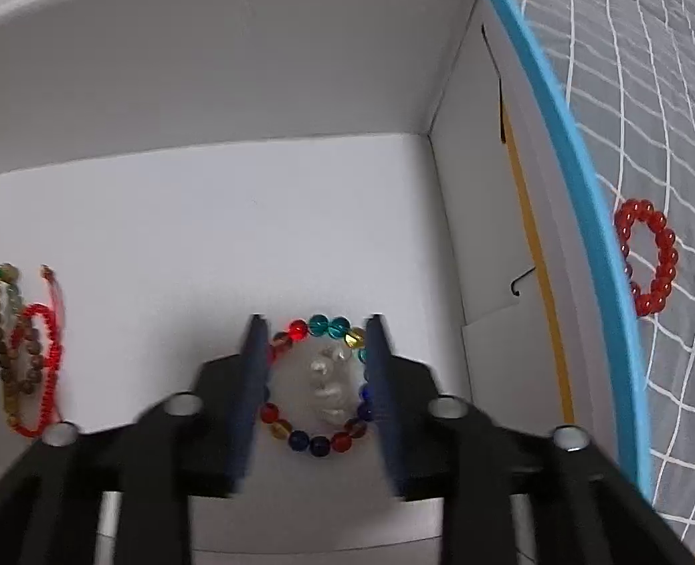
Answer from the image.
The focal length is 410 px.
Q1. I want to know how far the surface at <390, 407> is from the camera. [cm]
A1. 8.6 cm

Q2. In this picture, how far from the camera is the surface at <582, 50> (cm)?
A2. 27.4 cm

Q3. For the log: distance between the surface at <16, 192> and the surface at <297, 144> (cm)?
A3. 19.4 cm

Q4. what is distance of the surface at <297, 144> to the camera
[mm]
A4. 225 mm

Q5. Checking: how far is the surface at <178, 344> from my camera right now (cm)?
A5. 19.3 cm

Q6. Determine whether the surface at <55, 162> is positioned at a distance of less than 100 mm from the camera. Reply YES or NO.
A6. NO

